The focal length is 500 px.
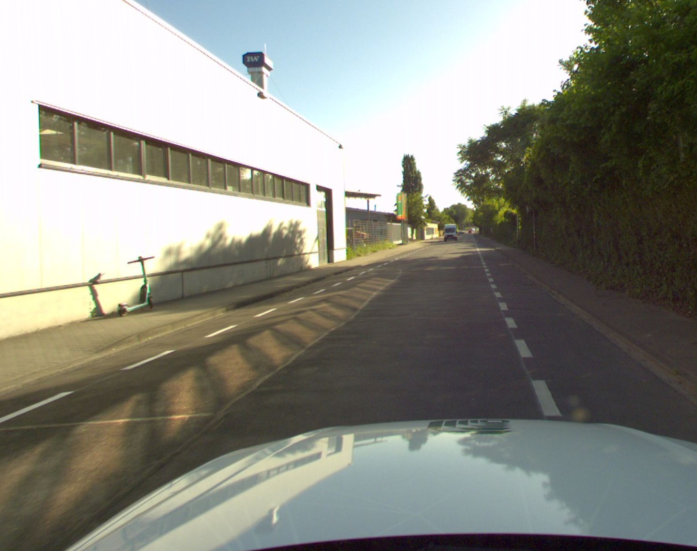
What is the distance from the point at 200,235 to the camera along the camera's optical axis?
1606 centimetres

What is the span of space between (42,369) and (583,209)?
1357 centimetres

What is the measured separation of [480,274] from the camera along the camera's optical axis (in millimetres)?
16438

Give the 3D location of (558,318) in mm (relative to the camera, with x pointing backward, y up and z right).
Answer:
(-7842, -732, 3479)

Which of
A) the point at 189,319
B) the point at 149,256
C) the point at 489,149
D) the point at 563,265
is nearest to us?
the point at 189,319

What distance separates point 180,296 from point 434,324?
359 inches

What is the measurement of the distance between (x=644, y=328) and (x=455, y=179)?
94.5ft

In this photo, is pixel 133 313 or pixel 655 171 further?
pixel 133 313

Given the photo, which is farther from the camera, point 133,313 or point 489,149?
point 489,149

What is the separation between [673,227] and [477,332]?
4267mm

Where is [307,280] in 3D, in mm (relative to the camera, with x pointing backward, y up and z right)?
(-19032, -150, -1270)

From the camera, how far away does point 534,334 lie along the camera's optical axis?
268 inches

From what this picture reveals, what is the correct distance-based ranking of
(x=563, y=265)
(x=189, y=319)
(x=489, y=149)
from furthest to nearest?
(x=489, y=149) → (x=563, y=265) → (x=189, y=319)

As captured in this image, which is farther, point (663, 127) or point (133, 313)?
point (133, 313)

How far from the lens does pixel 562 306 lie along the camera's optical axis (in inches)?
363

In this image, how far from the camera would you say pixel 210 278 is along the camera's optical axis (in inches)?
657

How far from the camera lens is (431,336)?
23.2 feet

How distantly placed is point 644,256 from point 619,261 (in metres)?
1.76

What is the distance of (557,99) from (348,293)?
6731 mm

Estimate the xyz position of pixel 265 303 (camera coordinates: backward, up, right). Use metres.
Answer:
(-13.04, -0.63, -1.84)

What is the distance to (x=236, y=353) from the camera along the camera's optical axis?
7141 mm

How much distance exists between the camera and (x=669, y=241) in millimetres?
8035

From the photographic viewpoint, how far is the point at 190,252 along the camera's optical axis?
617 inches
